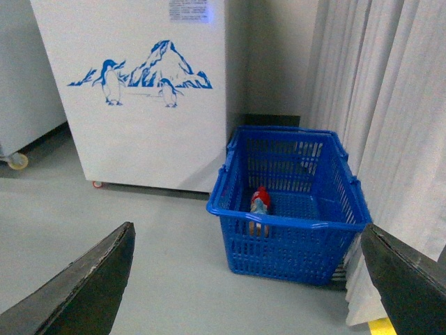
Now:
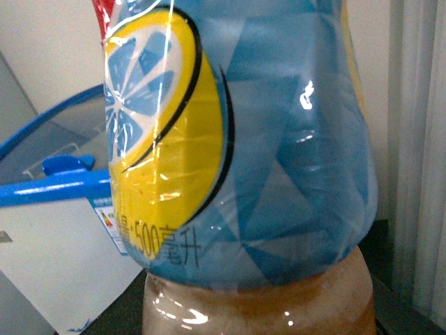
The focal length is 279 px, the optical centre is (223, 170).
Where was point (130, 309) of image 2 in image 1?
on the gripper
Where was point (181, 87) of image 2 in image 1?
out of view
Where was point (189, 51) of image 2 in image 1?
out of view
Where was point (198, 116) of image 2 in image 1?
out of view
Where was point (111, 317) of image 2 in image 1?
on the gripper
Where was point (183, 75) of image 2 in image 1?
out of view
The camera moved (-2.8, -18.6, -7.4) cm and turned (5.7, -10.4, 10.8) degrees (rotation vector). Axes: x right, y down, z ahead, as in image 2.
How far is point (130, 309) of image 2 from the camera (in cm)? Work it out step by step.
Same point in image 1: it moves with the camera, so can't triangulate
Estimated depth: about 6.1 cm
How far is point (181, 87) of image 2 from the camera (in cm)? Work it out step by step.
Same point in image 1: out of view, so can't triangulate
Estimated depth: about 6.7 cm
